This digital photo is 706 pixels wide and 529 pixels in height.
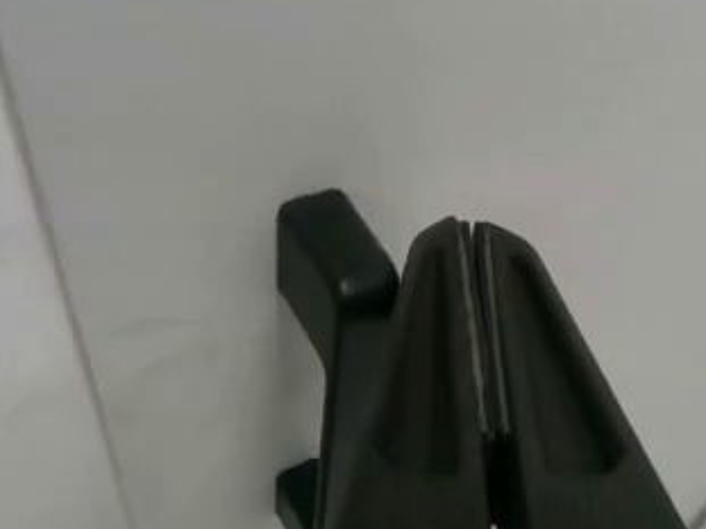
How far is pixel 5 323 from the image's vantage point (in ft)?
3.287

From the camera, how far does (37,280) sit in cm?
103.0

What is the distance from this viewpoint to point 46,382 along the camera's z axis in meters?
0.944

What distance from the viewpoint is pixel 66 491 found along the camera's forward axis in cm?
84.1

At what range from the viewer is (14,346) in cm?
97.9
